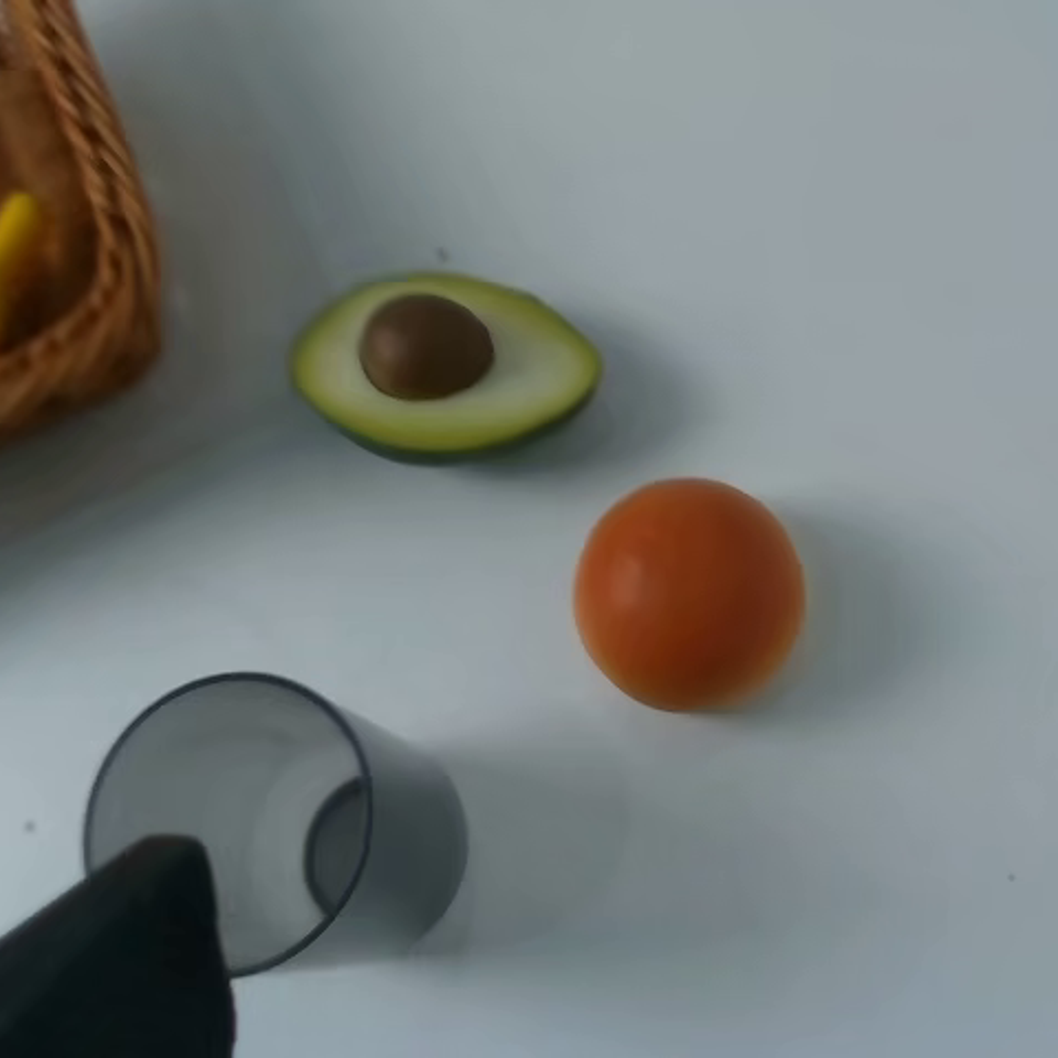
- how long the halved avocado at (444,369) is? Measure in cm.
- Approximately 9.2 centimetres.
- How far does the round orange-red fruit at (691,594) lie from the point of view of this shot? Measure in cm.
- Approximately 36.0 centimetres.
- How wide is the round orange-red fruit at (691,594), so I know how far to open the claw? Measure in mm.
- Approximately 66 millimetres.
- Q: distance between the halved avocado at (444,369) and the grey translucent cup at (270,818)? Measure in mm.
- Approximately 140 millimetres.
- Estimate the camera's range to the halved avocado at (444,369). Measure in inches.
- Approximately 15.7 inches.
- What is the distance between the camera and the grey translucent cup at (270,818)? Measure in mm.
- Approximately 391 millimetres.
